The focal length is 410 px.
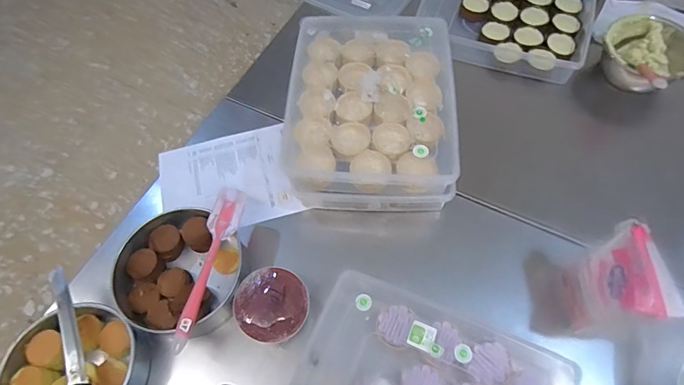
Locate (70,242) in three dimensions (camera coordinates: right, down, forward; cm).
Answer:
(-106.2, 19.4, 159.3)

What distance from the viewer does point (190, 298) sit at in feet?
1.97

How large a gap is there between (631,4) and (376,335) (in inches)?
38.78

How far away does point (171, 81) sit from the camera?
1.93 m

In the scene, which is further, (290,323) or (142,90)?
(142,90)

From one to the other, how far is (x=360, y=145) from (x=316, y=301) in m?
0.28

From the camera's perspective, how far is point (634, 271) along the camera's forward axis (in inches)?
20.37

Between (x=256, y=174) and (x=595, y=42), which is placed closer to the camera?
(x=256, y=174)

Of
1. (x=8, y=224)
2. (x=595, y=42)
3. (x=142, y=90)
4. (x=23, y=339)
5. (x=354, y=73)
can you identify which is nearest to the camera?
(x=23, y=339)

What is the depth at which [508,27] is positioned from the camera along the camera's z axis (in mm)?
917

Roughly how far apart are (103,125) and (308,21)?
1424 mm

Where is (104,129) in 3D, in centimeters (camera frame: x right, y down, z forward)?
(-104.6, -27.5, 179.3)

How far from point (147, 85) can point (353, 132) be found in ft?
5.12

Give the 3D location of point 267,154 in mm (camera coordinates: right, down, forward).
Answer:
(-147, -76, 811)

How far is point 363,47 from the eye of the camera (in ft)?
2.64

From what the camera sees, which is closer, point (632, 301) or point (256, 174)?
point (632, 301)

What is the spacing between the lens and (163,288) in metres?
0.68

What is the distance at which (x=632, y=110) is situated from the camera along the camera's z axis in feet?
2.95

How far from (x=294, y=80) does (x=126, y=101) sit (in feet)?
4.89

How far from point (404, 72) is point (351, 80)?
102 mm

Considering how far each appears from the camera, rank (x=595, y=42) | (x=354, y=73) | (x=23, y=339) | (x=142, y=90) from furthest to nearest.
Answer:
(x=142, y=90) → (x=595, y=42) → (x=354, y=73) → (x=23, y=339)

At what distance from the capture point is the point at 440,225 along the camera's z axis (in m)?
0.76

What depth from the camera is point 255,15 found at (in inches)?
82.56
